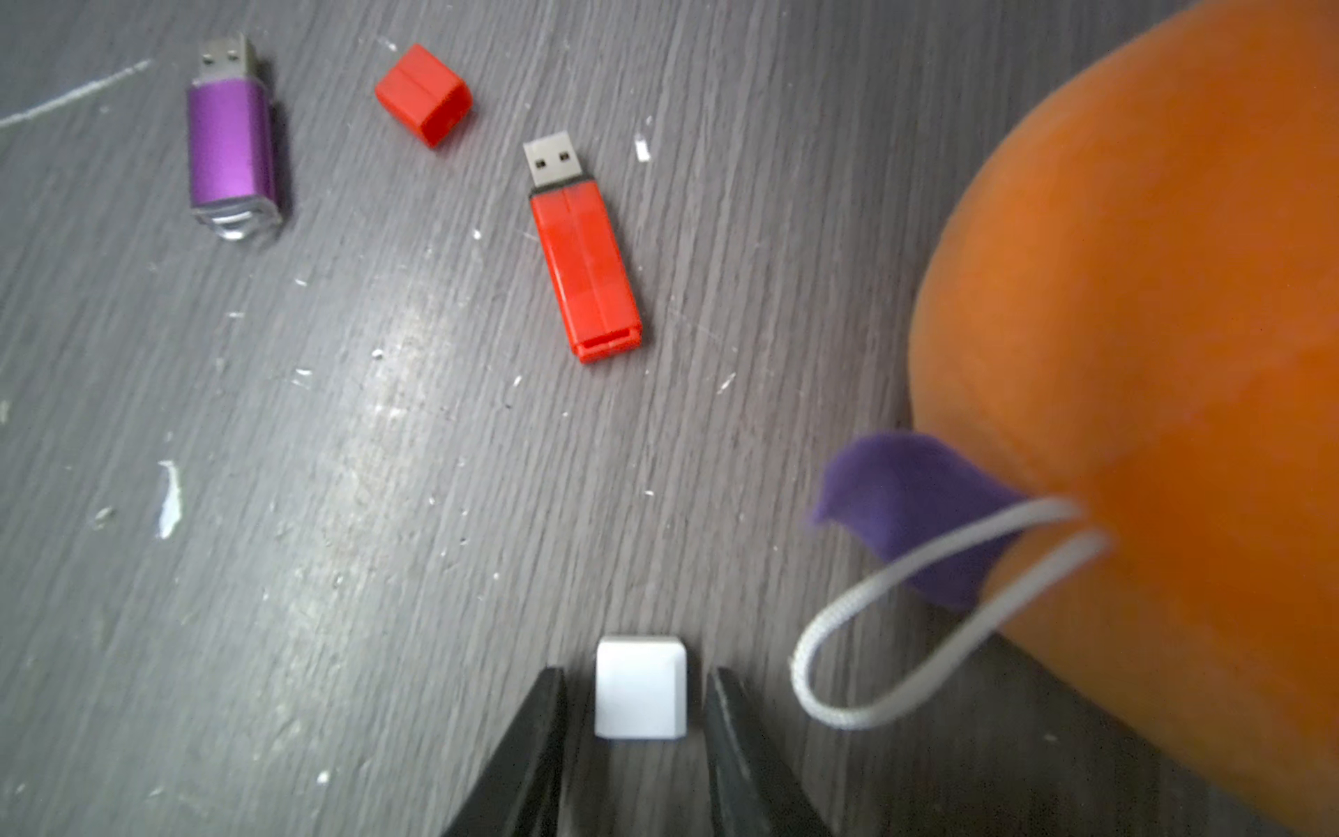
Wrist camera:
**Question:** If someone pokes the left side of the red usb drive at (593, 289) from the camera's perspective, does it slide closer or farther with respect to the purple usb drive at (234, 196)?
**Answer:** farther

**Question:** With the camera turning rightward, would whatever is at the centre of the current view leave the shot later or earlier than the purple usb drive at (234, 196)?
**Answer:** later

